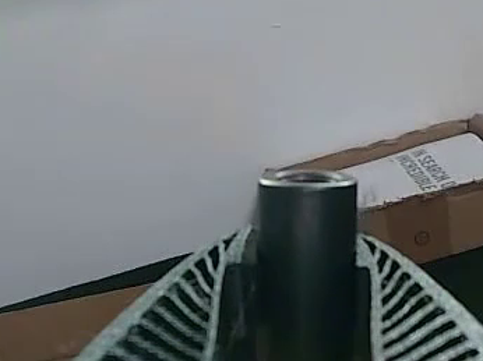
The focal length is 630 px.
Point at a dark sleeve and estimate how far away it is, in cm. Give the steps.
Pixel: (305, 269)
Opposite edges: (256, 274), (355, 274)
Apparent size = 355 - 256 = 99 px
Real size ≈ 2.0 cm
Depth = focal length · real size / apparent size = 630 · 2.0 / 99 = 12.7 cm
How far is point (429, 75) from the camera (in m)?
0.515
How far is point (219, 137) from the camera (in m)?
0.489
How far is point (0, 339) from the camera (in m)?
0.390
